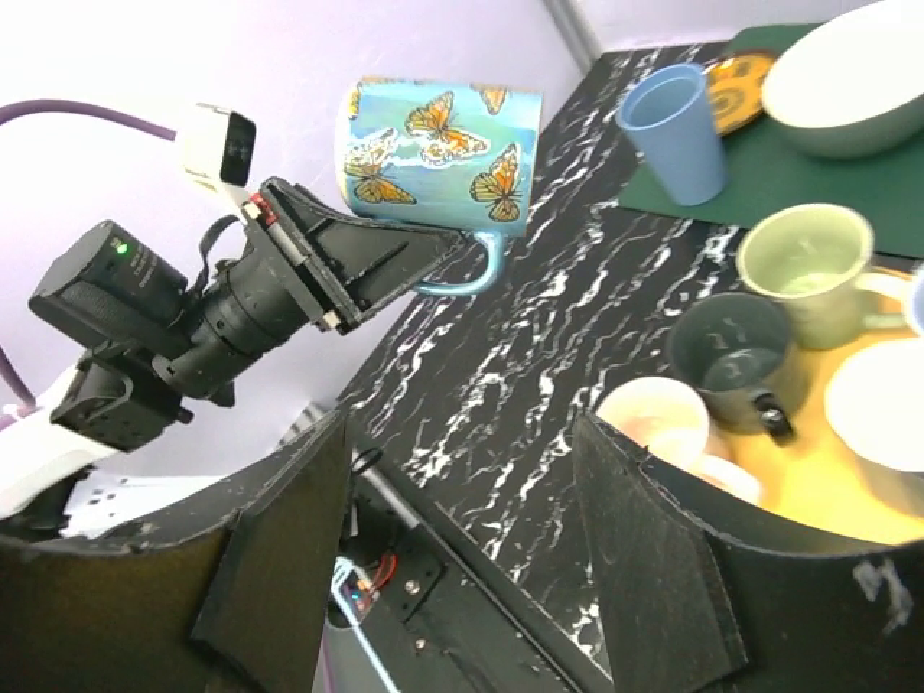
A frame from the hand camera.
Q: Would the yellow tray near (810,477) be too far for the gripper if its fingertips can move just 50 cm? Return JSON.
A: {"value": false}
Q: Toward the yellow tray near (810,477) in the image: is the mug near (803,259) moved up or down? Return JSON.
A: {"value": "down"}
Q: Should the gripper move to the right or to the left in order to line up with the mug near (803,259)? Return JSON.
A: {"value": "right"}
